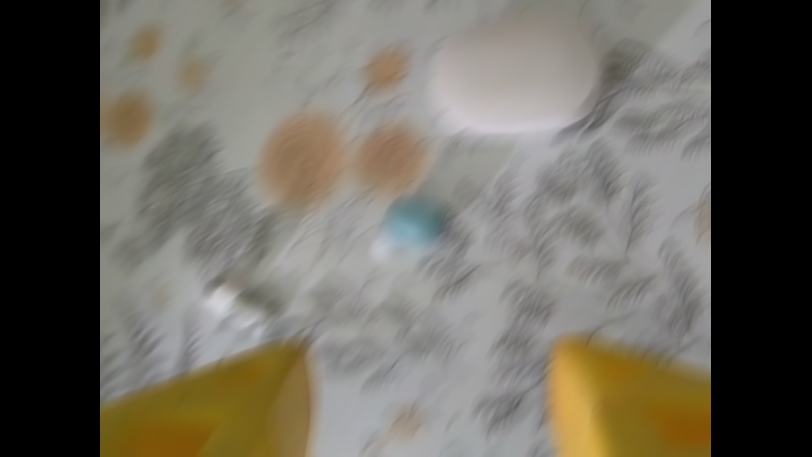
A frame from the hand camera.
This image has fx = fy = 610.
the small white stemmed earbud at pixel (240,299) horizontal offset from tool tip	0.077 meters left.
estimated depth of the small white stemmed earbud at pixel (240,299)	0.256 meters.
